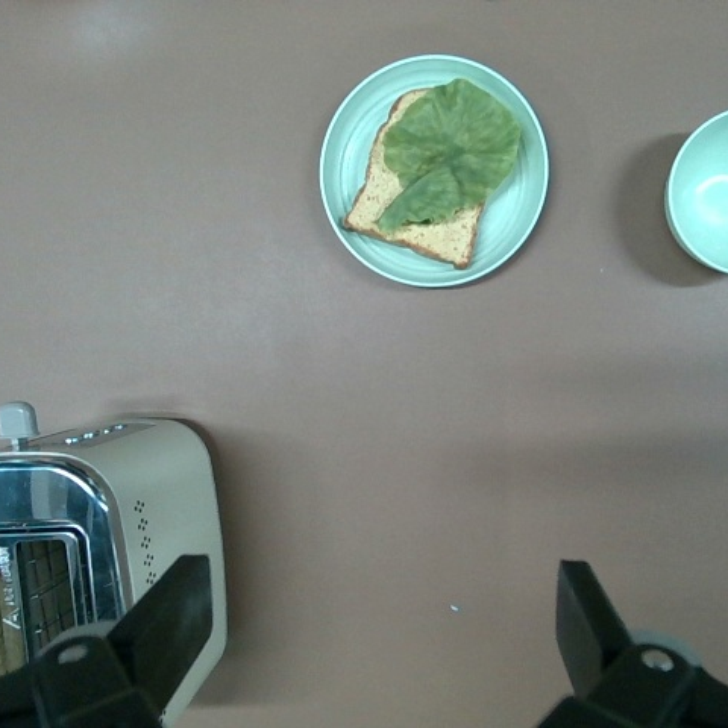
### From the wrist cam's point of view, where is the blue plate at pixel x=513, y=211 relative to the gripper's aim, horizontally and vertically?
Move the gripper 91mm to the right and 171mm up.

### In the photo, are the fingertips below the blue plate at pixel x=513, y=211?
Yes.

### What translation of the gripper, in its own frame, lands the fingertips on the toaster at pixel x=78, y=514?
In the gripper frame, the offset from the fingertips to the toaster at pixel x=78, y=514 is 217mm to the left, 53mm down and 217mm forward.

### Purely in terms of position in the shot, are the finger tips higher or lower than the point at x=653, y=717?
The finger tips are higher in the shot.

